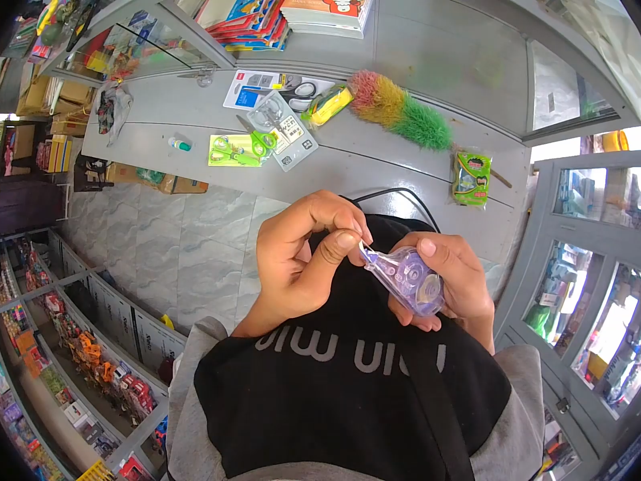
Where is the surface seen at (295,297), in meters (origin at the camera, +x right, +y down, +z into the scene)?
(-0.017, 0.037, 0.158)

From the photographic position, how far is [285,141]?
48.7 centimetres

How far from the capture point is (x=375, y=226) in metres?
0.374

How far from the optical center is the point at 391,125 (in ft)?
1.416

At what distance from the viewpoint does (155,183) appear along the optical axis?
3.471ft

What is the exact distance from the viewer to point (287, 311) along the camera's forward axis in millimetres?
173

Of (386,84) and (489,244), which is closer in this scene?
(386,84)

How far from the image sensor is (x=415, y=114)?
400 millimetres

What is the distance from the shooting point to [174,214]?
1.503 m

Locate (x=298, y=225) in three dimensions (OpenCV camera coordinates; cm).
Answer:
(-1.3, -0.9, 14.5)

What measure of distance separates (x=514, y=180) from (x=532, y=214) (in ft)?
3.237

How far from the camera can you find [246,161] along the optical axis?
19.95 inches

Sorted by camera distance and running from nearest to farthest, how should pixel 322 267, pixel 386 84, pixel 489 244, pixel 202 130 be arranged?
pixel 322 267
pixel 386 84
pixel 489 244
pixel 202 130

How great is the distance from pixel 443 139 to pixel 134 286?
8.160 ft

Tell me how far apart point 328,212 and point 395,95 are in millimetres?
379

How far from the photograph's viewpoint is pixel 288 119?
1.561 feet

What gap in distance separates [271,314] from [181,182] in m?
1.260

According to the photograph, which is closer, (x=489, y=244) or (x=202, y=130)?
(x=489, y=244)

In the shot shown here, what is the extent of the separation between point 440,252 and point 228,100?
0.572m

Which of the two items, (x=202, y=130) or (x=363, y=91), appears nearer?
(x=363, y=91)

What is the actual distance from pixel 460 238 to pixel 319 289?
11.7 centimetres

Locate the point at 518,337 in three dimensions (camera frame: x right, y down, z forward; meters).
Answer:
(0.998, 0.505, 0.880)

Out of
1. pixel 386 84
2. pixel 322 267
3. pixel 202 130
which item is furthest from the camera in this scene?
pixel 202 130
